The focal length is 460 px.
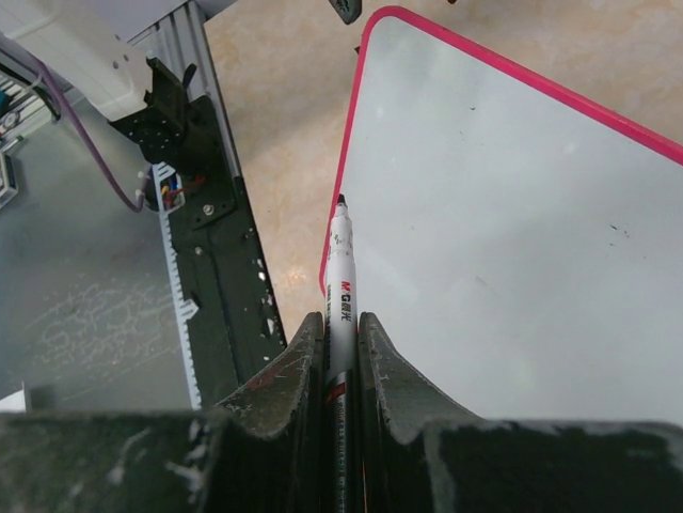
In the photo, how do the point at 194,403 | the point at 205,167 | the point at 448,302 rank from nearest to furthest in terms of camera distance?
1. the point at 448,302
2. the point at 194,403
3. the point at 205,167

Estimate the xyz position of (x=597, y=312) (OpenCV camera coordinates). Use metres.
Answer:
(0.136, 0.030, 0.239)

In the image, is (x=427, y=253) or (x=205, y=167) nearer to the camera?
(x=427, y=253)

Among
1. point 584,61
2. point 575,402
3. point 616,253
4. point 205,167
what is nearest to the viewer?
point 616,253

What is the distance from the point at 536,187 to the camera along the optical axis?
24.5 cm

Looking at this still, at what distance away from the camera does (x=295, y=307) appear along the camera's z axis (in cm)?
51.4

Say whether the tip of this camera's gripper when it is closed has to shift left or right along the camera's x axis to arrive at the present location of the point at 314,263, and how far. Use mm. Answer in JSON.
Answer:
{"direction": "left", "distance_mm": 32}

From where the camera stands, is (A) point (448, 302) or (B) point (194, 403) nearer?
(A) point (448, 302)

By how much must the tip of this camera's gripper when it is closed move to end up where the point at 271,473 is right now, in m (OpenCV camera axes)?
(-0.008, 0.000, -0.104)

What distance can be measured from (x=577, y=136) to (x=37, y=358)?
71.2cm

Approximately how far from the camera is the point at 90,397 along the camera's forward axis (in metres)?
0.588

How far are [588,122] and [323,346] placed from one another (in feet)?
0.588

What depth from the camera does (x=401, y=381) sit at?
3.44 inches

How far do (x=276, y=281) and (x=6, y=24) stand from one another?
0.333m

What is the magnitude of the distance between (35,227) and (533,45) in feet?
2.468

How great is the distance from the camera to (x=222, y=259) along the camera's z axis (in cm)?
56.9

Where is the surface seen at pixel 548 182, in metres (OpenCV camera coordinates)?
(0.109, -0.039, 0.239)

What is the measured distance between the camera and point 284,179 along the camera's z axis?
57.2 centimetres

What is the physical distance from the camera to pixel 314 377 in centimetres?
8.9

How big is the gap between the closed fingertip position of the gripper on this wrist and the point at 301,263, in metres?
0.381

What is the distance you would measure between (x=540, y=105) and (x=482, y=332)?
15.2cm

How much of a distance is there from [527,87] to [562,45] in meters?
0.315

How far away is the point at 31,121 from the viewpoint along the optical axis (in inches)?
32.71

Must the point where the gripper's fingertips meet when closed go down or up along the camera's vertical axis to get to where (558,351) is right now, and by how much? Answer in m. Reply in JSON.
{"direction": "down", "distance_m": 0.034}

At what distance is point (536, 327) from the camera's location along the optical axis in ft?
0.897

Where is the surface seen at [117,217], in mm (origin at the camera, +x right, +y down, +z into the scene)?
(-318, -55, 665)
